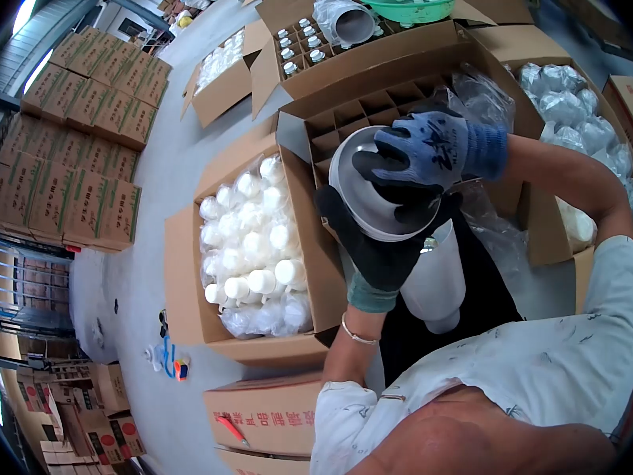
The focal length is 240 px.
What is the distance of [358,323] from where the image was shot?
0.306 meters

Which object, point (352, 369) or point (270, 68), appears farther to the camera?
point (270, 68)

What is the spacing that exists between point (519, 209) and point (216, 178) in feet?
4.084

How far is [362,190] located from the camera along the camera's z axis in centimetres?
23.4

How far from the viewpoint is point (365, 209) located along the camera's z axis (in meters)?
0.235

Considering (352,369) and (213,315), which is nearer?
(352,369)

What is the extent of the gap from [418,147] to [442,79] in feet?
2.744

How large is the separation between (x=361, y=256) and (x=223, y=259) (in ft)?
2.577

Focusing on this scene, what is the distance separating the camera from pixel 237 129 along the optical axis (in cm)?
145.3

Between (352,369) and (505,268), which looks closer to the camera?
(352,369)

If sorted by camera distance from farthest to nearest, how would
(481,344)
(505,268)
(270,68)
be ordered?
(270,68)
(505,268)
(481,344)

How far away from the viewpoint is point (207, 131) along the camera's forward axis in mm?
1663

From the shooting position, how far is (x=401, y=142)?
194mm

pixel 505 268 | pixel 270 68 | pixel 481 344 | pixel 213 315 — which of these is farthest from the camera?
pixel 213 315

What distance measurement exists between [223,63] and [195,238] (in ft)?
4.436

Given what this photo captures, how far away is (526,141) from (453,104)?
0.511 meters

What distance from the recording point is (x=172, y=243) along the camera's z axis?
1049mm

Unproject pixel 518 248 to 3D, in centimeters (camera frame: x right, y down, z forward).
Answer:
(65.7, 3.6, 58.6)

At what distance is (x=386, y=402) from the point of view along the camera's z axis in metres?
0.262

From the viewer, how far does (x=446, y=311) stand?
38.5 centimetres

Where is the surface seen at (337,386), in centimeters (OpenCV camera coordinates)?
(3.2, 22.3, 31.3)

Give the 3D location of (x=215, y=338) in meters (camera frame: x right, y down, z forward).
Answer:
(-0.428, 0.431, 0.909)

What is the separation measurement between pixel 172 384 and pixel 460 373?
2069mm
